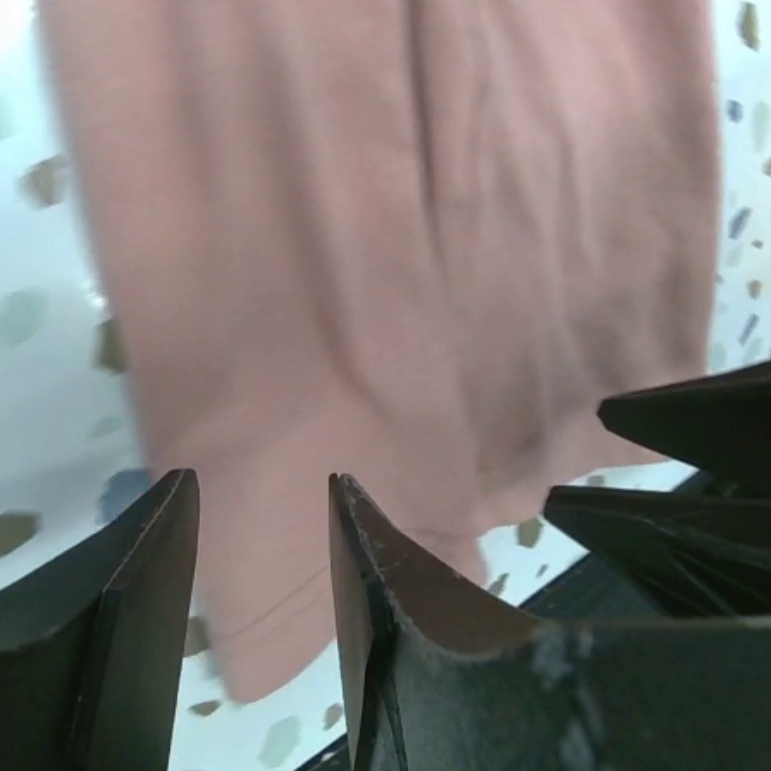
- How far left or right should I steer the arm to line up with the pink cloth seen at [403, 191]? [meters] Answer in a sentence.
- In the left-right direction, the pink cloth seen at [403, 191] is displaced from the claw by 0.040 meters right.
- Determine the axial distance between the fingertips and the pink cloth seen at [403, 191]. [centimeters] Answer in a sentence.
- The along-axis distance from the fingertips to the pink cloth seen at [403, 191] works out to 9.1 centimeters.
